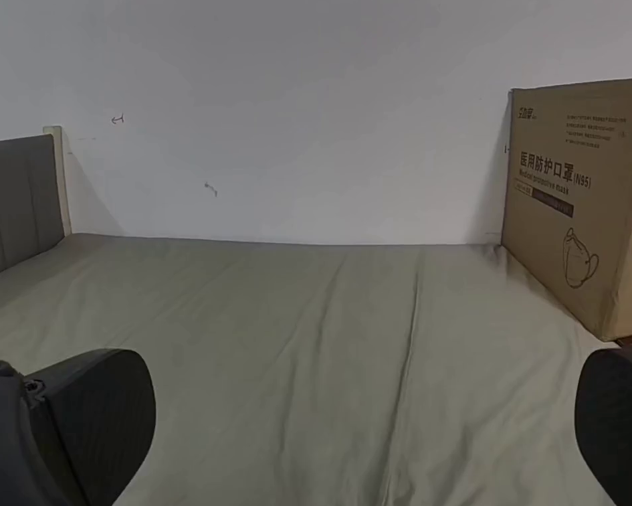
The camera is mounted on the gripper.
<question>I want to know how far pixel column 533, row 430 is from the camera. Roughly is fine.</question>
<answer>Its depth is about 43 cm.</answer>
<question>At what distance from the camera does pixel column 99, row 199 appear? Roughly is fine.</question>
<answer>120 cm or so.</answer>
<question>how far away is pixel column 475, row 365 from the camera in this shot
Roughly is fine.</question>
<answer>About 58 cm.</answer>
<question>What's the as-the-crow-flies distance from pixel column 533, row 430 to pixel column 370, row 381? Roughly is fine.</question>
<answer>About 25 cm apart.</answer>
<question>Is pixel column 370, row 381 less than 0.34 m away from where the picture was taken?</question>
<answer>no</answer>
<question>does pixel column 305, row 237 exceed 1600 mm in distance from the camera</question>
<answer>no</answer>
